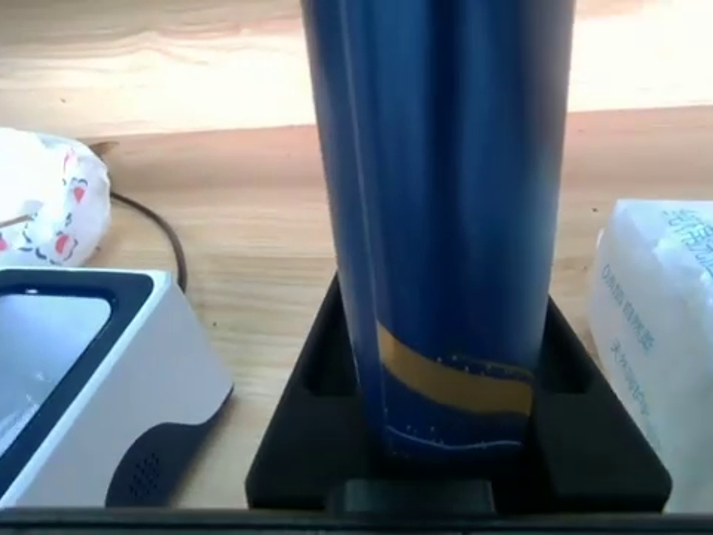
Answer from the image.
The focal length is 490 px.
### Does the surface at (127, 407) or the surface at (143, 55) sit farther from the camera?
The surface at (143, 55)

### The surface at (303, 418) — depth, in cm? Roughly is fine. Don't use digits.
Seven centimetres

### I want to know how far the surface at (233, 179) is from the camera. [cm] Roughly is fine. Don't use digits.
Forty-one centimetres

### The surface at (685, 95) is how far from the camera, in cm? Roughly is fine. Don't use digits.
Thirty-six centimetres

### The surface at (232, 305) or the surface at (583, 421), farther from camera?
The surface at (232, 305)

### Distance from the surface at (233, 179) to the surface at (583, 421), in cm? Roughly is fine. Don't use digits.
Thirty-eight centimetres

